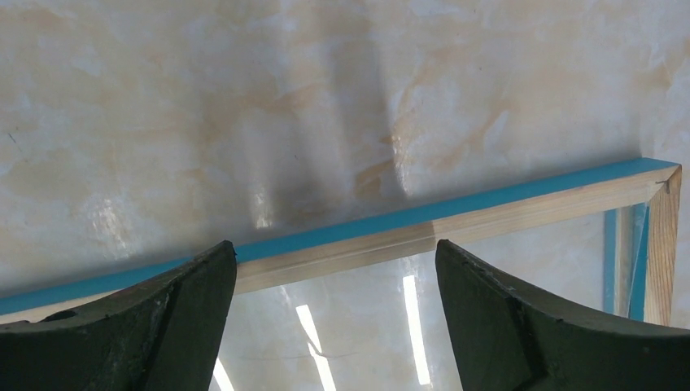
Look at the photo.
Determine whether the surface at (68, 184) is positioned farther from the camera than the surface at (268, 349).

No

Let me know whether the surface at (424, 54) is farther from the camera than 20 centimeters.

No

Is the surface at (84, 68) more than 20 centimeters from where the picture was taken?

No

